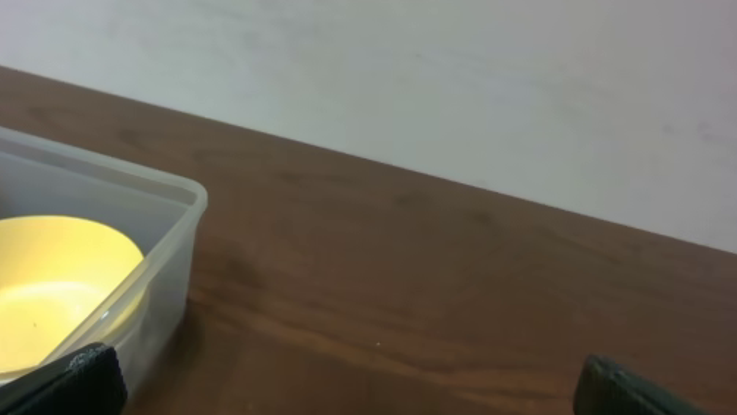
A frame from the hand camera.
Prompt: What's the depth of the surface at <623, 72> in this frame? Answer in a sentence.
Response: I'd say 20.7 inches.

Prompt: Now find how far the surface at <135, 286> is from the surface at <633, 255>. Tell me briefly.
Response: Around 20.5 inches.

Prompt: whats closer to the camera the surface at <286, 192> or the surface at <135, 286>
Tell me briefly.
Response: Closer: the surface at <135, 286>

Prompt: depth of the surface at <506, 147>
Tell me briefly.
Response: 22.7 inches.

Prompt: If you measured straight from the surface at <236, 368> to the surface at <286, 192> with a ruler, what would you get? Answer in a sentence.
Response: It's about 9.2 inches.

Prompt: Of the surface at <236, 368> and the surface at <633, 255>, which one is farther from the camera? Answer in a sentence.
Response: The surface at <633, 255> is the more distant one.

